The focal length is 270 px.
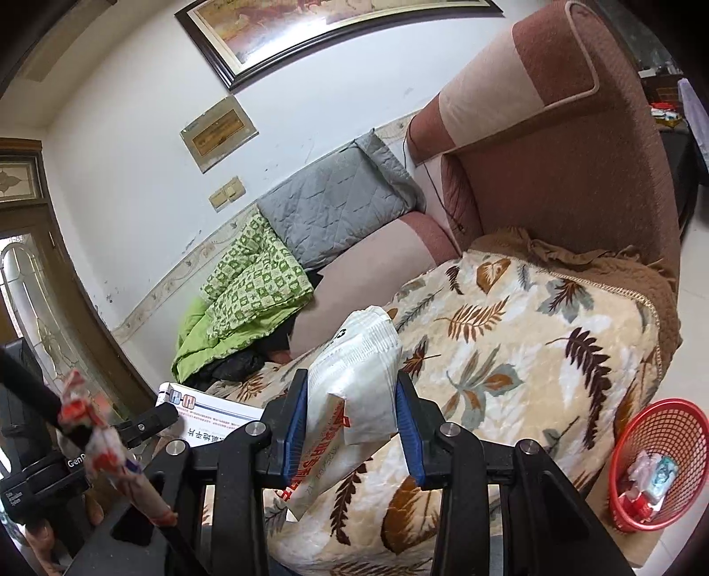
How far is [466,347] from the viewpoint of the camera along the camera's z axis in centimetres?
47.7

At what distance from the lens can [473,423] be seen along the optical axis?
0.33 meters

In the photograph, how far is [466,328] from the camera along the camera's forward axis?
519mm

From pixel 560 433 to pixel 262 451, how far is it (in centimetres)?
35.6

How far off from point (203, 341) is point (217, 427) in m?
0.89

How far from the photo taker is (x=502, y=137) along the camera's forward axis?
517 millimetres

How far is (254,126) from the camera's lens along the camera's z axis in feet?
3.24

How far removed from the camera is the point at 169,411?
0.542 ft

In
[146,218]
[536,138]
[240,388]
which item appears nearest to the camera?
[536,138]

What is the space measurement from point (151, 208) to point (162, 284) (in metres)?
0.40

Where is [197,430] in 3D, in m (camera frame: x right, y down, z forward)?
(-0.124, 0.100, 0.179)

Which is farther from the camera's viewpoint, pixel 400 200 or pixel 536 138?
pixel 400 200

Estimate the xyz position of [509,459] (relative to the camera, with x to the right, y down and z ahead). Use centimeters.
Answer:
(4.9, 4.7, 6.4)

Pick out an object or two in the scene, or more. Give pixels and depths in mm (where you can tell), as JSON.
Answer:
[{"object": "crinkled white packet", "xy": [354, 377], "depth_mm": 101}, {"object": "red mesh basket", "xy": [655, 425]}]

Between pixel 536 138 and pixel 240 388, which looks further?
pixel 240 388

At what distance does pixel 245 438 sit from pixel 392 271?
88.8 centimetres

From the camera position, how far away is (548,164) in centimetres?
44.1

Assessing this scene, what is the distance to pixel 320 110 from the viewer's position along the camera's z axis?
1.00m
